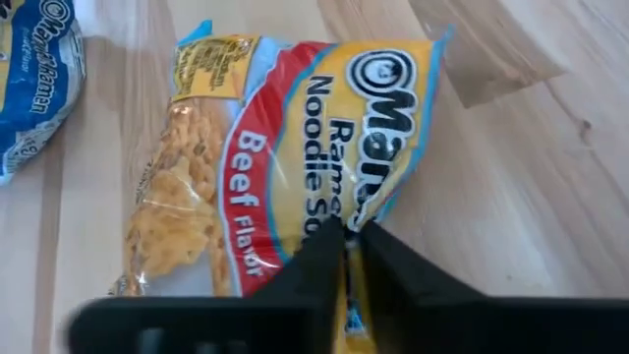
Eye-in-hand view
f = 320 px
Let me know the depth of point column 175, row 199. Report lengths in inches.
Approx. 4.3 in
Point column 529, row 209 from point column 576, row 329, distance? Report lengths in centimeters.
Approx. 9.0 cm
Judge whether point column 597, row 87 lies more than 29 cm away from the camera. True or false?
False
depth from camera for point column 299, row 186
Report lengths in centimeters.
Approx. 9.9 cm
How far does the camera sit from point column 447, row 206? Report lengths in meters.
Approx. 0.121 m
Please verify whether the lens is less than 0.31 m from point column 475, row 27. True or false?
True
